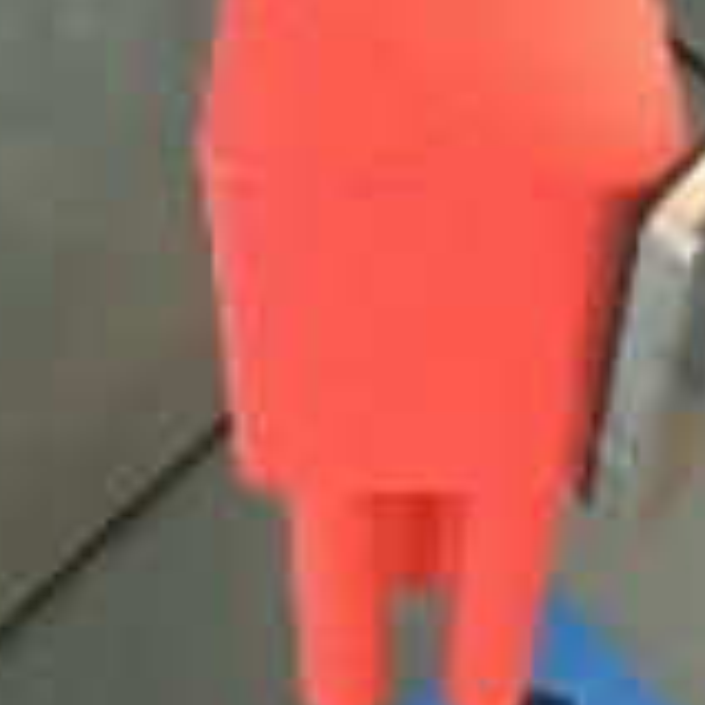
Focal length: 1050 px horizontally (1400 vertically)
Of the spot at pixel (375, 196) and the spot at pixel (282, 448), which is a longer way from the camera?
Farther: the spot at pixel (282, 448)
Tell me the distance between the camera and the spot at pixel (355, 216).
Estimated at 4.7 inches.
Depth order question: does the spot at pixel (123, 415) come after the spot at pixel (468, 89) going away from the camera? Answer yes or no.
Yes
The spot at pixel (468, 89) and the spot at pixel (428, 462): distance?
About 1.5 inches apart.
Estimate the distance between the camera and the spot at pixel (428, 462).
Approximately 5.5 inches.
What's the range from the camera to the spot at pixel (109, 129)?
Somewhere near 18.1 inches.
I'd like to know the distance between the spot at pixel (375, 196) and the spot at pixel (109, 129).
Around 14.3 inches, point to point.
